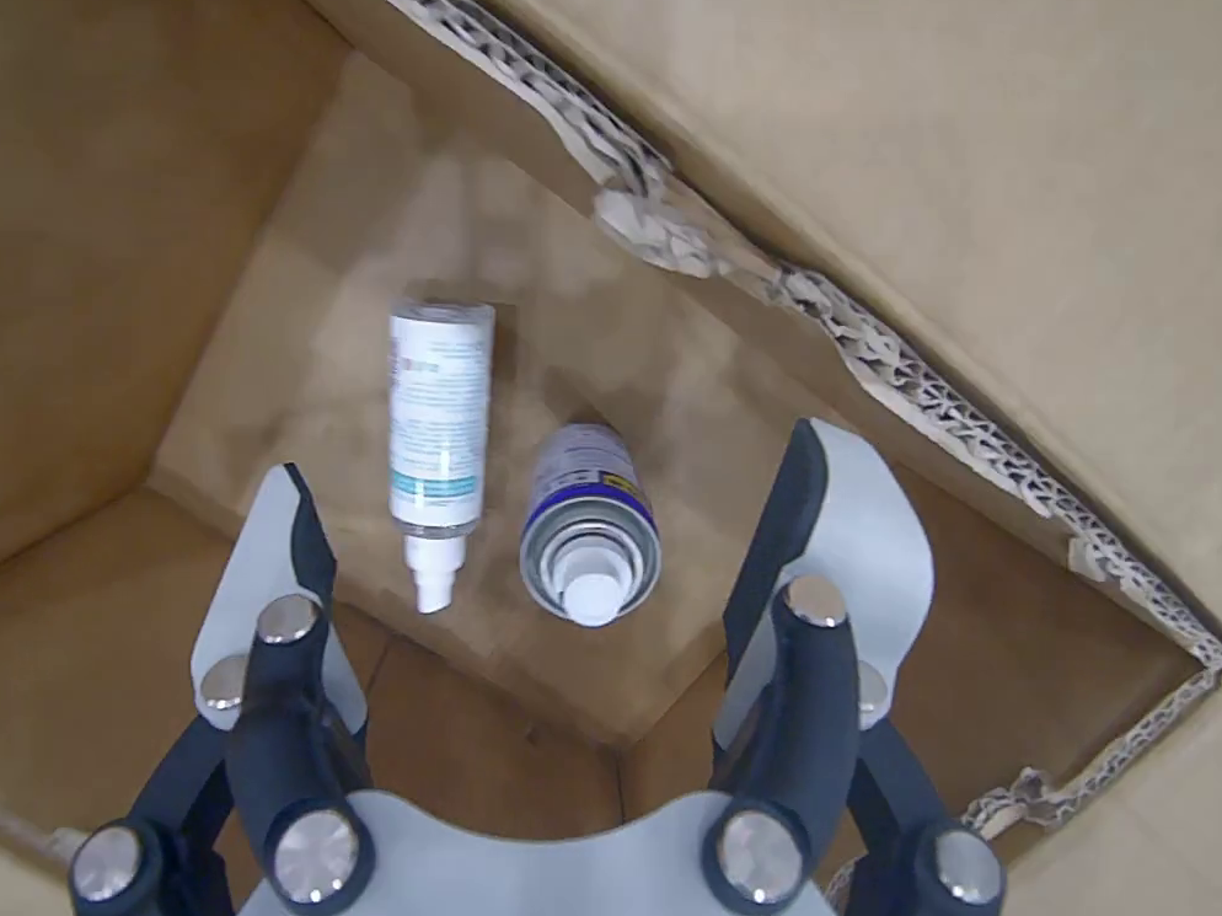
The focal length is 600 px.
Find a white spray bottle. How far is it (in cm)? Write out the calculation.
Position in the image: (437, 416)
Edges: (389, 458), (486, 459)
Apparent size = √((486 - 389)² + (459 - 458)²) = 97 px
Actual size ≈ 3.9 cm
Depth = focal length · actual size / apparent size = 600 · 3.9 / 97 = 24.1 cm
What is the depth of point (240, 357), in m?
0.26
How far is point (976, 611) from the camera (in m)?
0.20
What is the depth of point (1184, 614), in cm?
13.0
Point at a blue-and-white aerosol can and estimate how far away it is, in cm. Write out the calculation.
Position in the image: (587, 526)
Edges: (526, 515), (659, 537)
Apparent size = √((659 - 526)² + (537 - 515)²) = 135 px
Actual size ≈ 4.2 cm
Depth = focal length · actual size / apparent size = 600 · 4.2 / 135 = 18.7 cm
